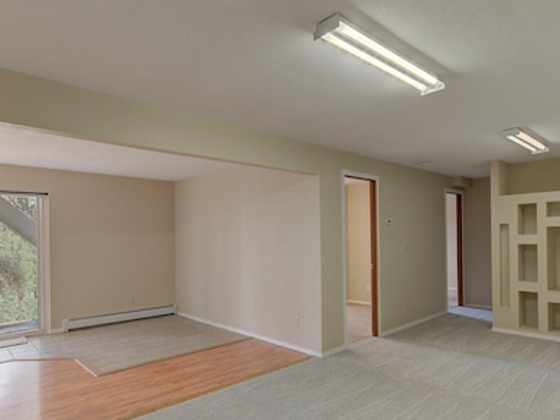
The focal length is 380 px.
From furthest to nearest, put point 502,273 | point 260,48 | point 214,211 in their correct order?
1. point 214,211
2. point 502,273
3. point 260,48

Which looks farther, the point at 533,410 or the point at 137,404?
the point at 137,404

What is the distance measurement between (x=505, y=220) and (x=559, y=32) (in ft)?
12.8

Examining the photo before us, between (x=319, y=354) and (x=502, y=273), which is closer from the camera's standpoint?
(x=319, y=354)

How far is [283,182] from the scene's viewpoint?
16.6 ft

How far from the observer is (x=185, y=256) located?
7.25m

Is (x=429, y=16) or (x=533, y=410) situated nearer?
(x=429, y=16)

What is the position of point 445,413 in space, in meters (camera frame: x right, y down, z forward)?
(1.32, 1.63, 2.78)

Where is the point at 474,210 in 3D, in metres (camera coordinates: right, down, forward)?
(3.86, 0.02, 7.24)

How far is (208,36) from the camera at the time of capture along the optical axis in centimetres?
221

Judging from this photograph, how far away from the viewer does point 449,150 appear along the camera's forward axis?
16.0 feet

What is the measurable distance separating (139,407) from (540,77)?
4.04 m

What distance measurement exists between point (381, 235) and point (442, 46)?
342 centimetres

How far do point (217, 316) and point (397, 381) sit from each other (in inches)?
139

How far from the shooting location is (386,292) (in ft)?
17.6

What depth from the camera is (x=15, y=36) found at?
2266 mm

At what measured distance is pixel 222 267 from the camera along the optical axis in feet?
20.4

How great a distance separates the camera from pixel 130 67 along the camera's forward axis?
2.61 m

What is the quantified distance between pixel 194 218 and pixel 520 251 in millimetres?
5405

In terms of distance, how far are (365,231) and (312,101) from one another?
5246 millimetres

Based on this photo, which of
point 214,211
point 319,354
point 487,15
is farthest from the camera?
point 214,211

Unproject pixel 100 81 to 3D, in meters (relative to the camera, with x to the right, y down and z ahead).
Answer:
(-1.24, -0.88, 2.85)

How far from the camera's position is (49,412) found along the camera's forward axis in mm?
3170
